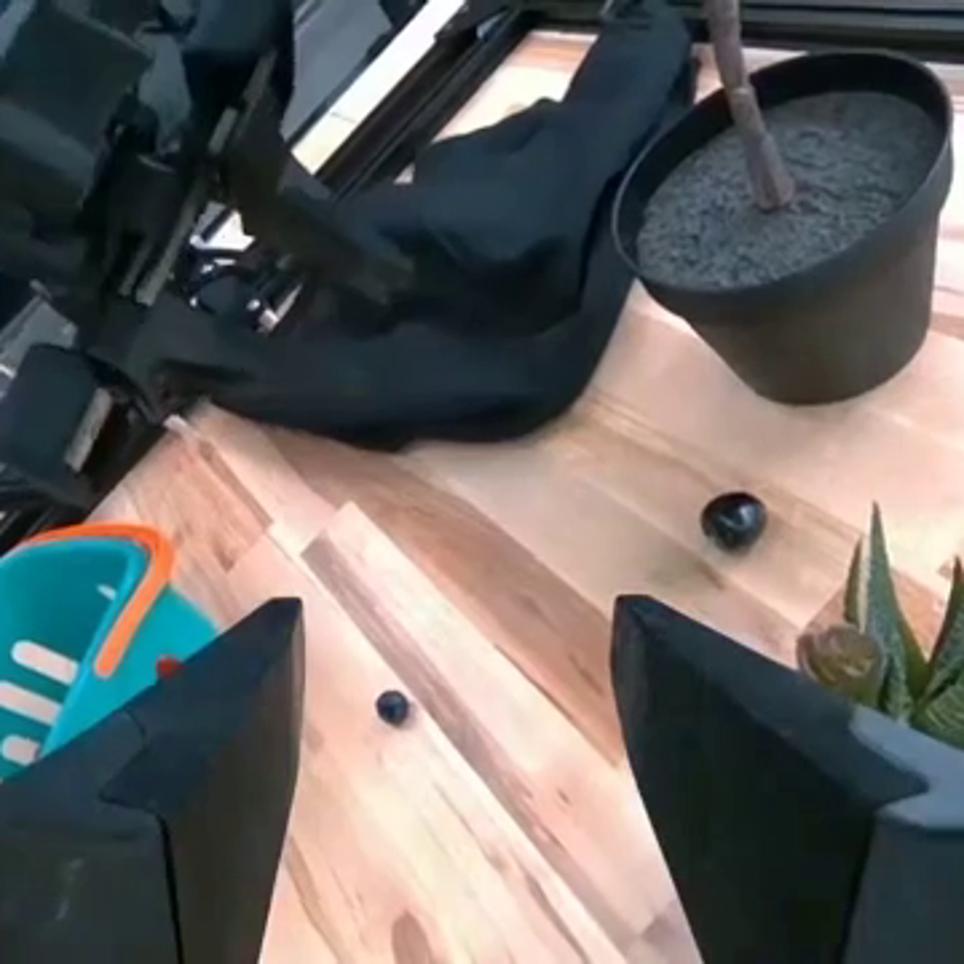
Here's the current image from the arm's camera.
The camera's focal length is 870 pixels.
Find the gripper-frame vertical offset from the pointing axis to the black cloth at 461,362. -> Down 5.1 cm.
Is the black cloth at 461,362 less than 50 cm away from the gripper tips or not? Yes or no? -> Yes.
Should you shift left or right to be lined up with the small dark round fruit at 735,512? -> Right.
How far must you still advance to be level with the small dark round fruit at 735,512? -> ~22.6 cm.
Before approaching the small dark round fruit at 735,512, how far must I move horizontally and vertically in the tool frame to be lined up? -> Right 12.9 cm, down 7.7 cm.
